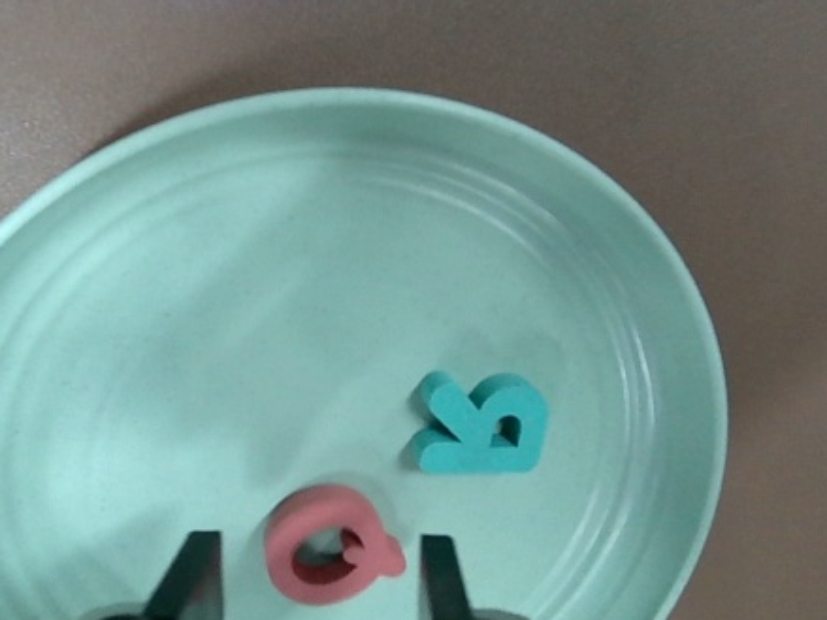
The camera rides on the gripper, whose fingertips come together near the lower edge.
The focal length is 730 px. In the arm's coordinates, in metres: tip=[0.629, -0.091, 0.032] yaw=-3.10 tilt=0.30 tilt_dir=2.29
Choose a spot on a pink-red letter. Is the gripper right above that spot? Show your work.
Pink-red letter: pixel (332, 547)
Going straight down, the gripper lands at: (305, 529)
Error right in the picture ≈ 0.008 m
Error up in the picture ≈ -0.010 m
Picture right, in the arm's axes = (cos(yaw), sin(yaw)) = (cos(-3.10), sin(-3.10)) = (-0.999, -0.042)
Picture up, in the arm's axes = (-sin(yaw), cos(yaw)) = (0.042, -0.999)
Move = error right · picture right + error up · picture up = 0.008 · (-0.999, -0.042) + (-0.010) · (0.042, -0.999) = (-0.008, 0.010) m
New position = tip + move = (0.629, -0.091) + (-0.008, 0.010) = (0.621, -0.081) m
Length of the move = √((-0.008)² + 0.010²) = 0.013 m
Lined up (within 0.02 m)? 0.013 < 0.02, so yes
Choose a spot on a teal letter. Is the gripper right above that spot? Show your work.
Teal letter: pixel (475, 424)
Going straight down, the gripper lands at: (305, 529)
Error right in the picture ≈ 0.045 m
Error up in the picture ≈ 0.025 m
Picture right, in the arm's axes = (cos(yaw), sin(yaw)) = (cos(-3.10), sin(-3.10)) = (-0.999, -0.042)
Picture up, in the arm's axes = (-sin(yaw), cos(yaw)) = (0.042, -0.999)
Move = error right · picture right + error up · picture up = 0.045 · (-0.999, -0.042) + 0.025 · (0.042, -0.999) = (-0.044, -0.027) m
New position = tip + move = (0.629, -0.091) + (-0.044, -0.027) = (0.585, -0.118) m
Length of the move = √((-0.044)² + (-0.027)²) = 0.052 m
Lined up (within 0.02 m)? 0.052 ≥ 0.02, so no
